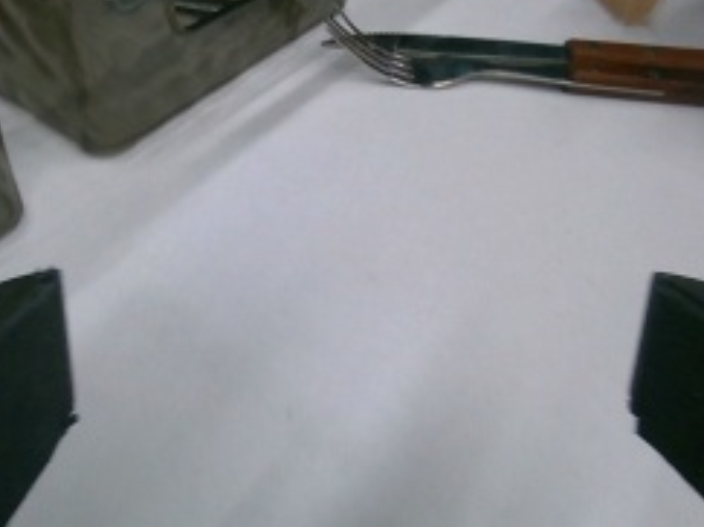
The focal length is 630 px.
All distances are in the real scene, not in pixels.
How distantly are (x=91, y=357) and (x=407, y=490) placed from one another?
0.085 m

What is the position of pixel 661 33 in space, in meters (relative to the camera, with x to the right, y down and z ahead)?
(0.151, -0.113, 0.321)

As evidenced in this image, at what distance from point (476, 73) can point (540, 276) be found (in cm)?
10.5

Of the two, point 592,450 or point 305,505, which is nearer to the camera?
point 305,505

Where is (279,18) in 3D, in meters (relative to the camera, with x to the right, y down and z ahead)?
(-0.029, -0.096, 0.244)

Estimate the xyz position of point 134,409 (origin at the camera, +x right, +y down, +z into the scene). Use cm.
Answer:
(-5.3, 3.6, 14.9)

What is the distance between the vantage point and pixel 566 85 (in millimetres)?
270

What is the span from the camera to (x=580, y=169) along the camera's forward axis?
0.787 ft

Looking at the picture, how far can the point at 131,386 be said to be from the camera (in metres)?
0.153

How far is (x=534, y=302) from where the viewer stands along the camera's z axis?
0.635ft

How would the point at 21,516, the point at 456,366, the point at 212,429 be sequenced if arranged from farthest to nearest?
the point at 456,366 → the point at 212,429 → the point at 21,516

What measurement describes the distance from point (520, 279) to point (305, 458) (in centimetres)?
9.0

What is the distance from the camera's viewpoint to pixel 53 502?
132 millimetres

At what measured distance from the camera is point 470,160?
233 millimetres

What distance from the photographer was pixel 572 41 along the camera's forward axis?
279 mm

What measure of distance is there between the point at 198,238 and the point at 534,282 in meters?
0.104

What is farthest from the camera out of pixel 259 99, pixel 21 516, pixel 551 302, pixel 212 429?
pixel 259 99

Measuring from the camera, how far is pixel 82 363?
0.155 meters

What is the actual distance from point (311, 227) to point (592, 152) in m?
0.120

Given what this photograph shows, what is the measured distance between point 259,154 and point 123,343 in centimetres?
8.6

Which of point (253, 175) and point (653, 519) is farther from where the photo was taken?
point (253, 175)

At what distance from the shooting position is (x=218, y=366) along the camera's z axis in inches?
6.35

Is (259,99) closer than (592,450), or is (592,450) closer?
(592,450)
